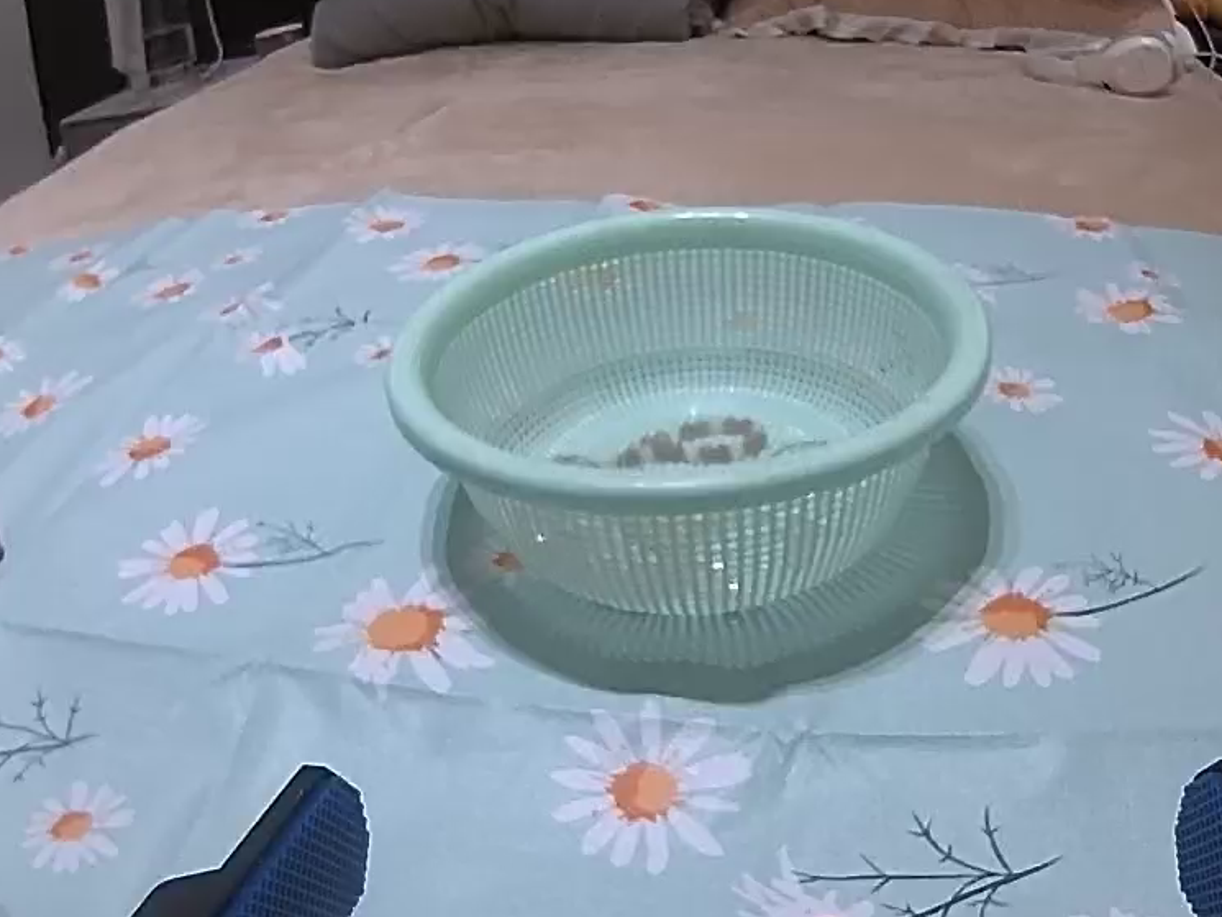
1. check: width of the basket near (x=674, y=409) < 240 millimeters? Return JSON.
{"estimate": true}
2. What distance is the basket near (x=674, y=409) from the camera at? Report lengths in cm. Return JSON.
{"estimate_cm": 43.1}
